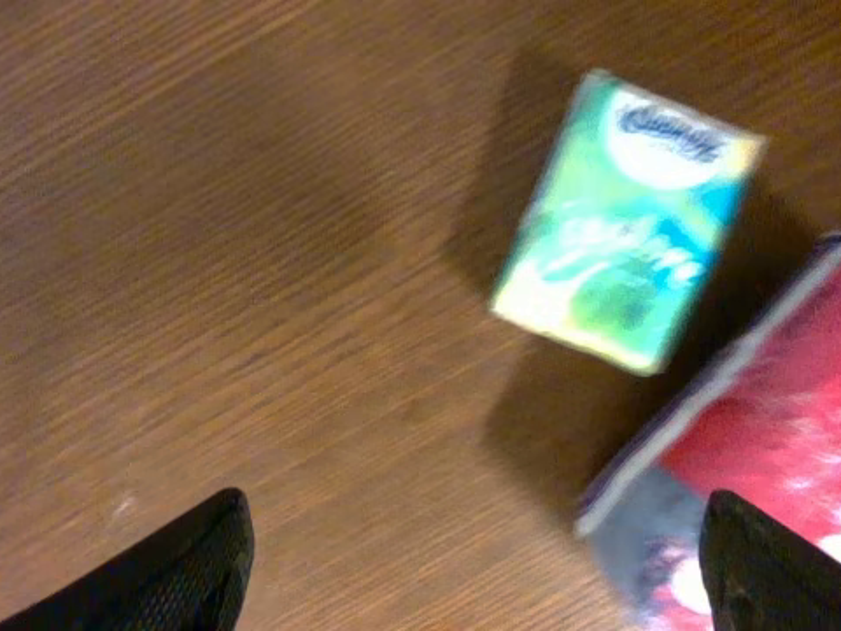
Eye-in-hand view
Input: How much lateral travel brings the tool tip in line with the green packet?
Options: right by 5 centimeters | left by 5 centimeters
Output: right by 5 centimeters
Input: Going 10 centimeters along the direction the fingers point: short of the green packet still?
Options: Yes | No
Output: No
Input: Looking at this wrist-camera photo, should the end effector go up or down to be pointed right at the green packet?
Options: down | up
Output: up
